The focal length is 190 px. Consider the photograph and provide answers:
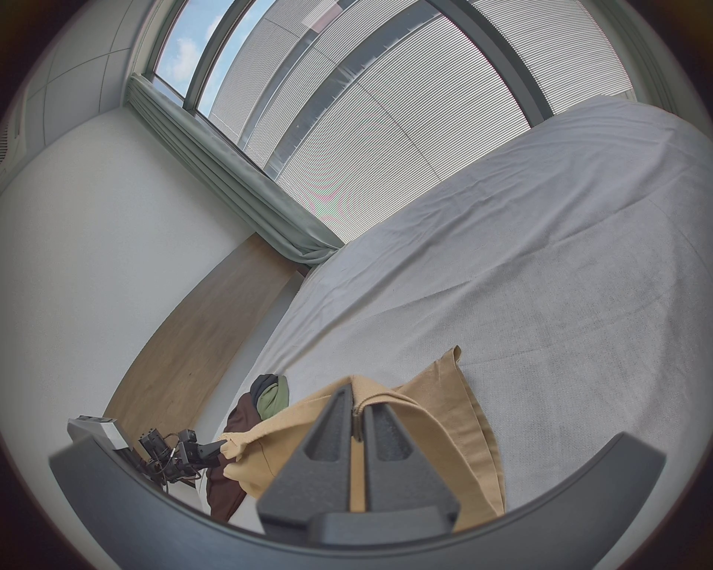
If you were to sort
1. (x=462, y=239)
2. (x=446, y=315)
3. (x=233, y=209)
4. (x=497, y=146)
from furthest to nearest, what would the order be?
(x=233, y=209) > (x=497, y=146) > (x=462, y=239) > (x=446, y=315)

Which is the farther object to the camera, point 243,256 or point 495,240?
point 243,256

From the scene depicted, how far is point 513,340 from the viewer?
0.18 meters

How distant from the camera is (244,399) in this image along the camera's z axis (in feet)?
1.60

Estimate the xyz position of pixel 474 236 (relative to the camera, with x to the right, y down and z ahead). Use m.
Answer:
(0.249, -0.104, 0.360)

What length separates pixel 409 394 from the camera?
0.20 metres

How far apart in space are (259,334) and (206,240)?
67.2 centimetres

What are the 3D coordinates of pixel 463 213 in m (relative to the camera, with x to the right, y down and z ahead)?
(0.284, -0.191, 0.450)

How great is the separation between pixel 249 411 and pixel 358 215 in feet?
3.55

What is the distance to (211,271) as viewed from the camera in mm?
918

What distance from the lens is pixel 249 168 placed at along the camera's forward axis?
956 mm

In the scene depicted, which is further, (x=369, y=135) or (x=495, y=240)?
(x=369, y=135)

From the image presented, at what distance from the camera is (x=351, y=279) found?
0.69m

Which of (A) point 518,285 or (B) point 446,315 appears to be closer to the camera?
(A) point 518,285

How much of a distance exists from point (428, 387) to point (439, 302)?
16.4cm

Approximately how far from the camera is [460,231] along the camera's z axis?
40.6 centimetres

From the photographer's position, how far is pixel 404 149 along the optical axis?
80.8 cm

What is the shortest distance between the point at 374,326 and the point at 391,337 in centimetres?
6.8

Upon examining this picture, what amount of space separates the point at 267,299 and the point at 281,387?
73.4cm

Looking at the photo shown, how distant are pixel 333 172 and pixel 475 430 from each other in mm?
1153

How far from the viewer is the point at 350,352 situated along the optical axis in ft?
1.31

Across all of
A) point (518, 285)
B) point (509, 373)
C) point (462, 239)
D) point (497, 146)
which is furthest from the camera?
point (497, 146)

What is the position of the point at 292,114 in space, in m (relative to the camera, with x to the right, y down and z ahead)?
(-0.335, -0.900, 0.770)
